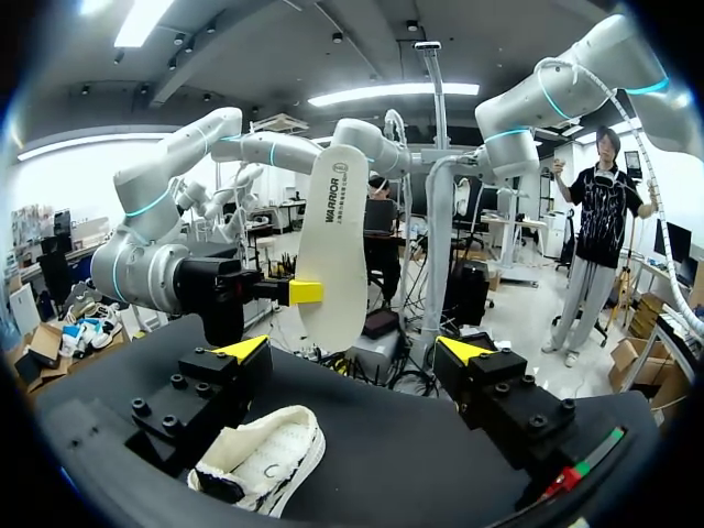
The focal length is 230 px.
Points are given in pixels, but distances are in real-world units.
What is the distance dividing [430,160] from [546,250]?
424.8cm

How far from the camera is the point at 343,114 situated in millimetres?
4618

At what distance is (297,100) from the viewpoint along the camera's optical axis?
4.265 m

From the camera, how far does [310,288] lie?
253 millimetres

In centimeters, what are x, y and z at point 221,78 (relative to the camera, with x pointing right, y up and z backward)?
(-235.4, 318.9, -267.9)

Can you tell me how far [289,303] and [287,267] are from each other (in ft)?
7.293

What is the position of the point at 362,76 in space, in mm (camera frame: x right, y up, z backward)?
(152, 3377, -3352)

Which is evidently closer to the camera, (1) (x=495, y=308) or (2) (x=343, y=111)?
(1) (x=495, y=308)

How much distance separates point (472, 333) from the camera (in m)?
1.110

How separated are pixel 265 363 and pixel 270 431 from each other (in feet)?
0.734

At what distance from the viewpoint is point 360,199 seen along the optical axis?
10.24 inches

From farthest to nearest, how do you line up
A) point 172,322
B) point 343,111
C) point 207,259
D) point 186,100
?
point 343,111 > point 186,100 > point 172,322 > point 207,259

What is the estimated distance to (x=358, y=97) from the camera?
2899 millimetres

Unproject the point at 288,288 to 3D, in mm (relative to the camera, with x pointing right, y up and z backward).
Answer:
(-71, -33, -243)

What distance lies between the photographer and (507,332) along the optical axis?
162.0cm

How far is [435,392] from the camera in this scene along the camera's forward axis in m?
0.968

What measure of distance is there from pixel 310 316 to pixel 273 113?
5.748m

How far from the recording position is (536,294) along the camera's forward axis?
7.334 ft

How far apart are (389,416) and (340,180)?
0.327 meters

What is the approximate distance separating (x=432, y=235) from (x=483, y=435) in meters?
0.776

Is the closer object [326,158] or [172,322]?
[326,158]

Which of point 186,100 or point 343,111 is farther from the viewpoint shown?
point 343,111

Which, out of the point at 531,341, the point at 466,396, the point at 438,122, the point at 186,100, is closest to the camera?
the point at 466,396
